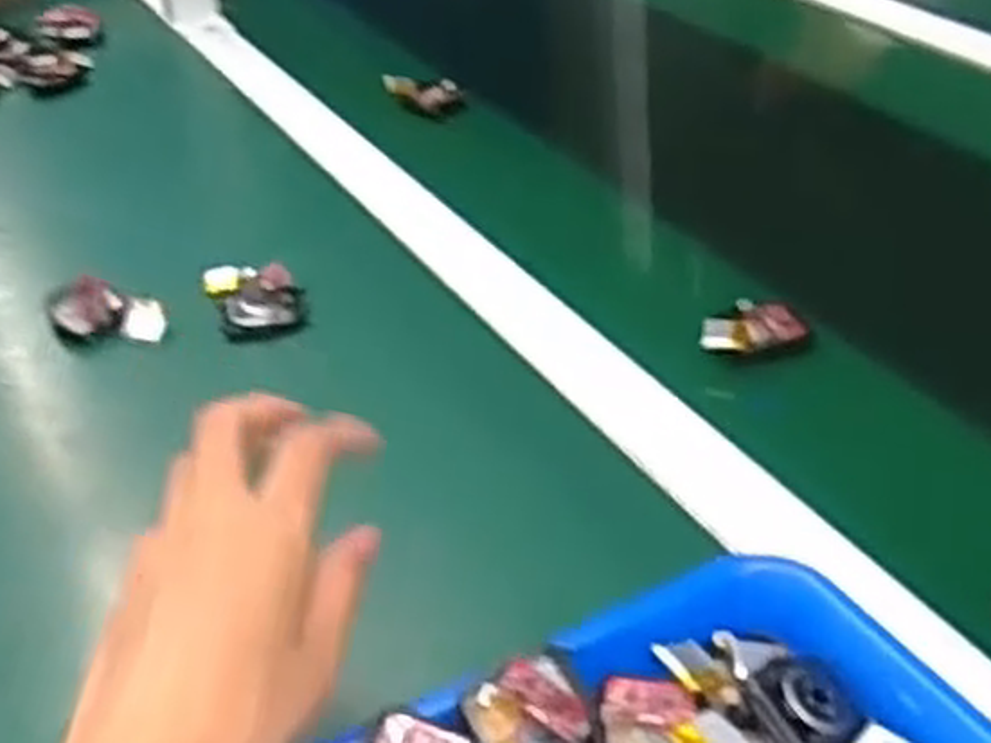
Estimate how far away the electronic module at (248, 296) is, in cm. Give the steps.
Edges: (205, 294), (305, 294)
Real size ~ 5.6 cm
Apparent size = 305 - 205 = 100 px
Focal length ~ 1380 px
Depth = focal length * real size / apparent size = 1380 * 5.6 / 100 = 77.3 cm
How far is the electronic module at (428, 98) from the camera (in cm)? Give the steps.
Edges: (385, 91), (465, 96)
Real size ~ 5.8 cm
Apparent size = sqrt((465 - 385)**2 + (96 - 91)**2) = 80 px
Depth = focal length * real size / apparent size = 1380 * 5.8 / 80 = 100.0 cm
